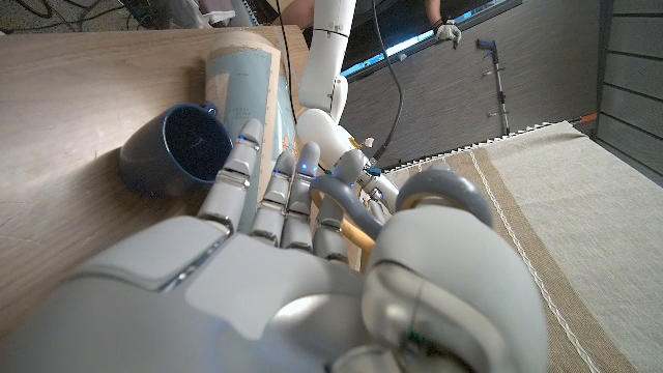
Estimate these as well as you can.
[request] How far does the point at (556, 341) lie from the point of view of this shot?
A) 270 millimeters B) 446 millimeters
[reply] B
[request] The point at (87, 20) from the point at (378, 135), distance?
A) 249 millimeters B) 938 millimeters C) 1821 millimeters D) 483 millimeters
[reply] C
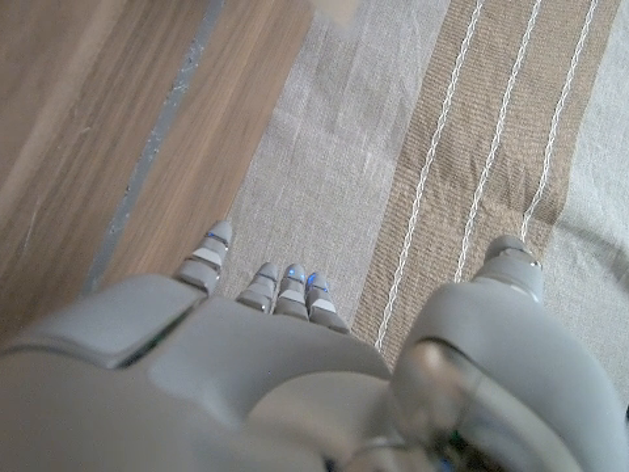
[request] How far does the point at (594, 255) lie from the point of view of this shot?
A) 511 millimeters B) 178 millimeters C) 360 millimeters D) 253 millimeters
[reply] A
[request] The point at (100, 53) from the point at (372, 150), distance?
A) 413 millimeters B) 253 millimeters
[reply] A
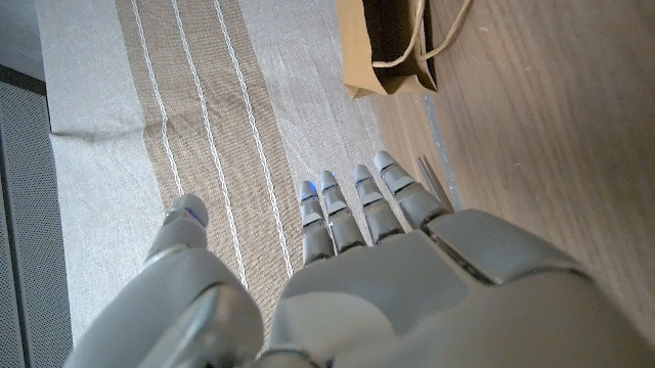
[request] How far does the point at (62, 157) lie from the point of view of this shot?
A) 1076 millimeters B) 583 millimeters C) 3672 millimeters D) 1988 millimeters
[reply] B
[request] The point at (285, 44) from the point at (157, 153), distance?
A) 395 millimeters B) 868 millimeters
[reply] A
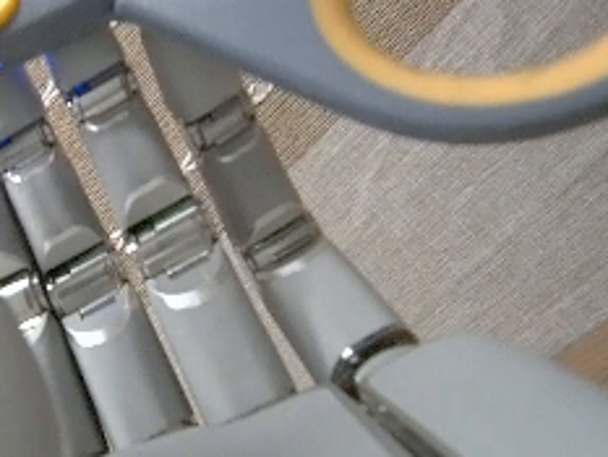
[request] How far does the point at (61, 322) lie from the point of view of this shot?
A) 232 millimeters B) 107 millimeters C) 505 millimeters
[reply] B
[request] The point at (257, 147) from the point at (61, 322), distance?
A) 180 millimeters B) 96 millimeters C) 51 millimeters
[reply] C
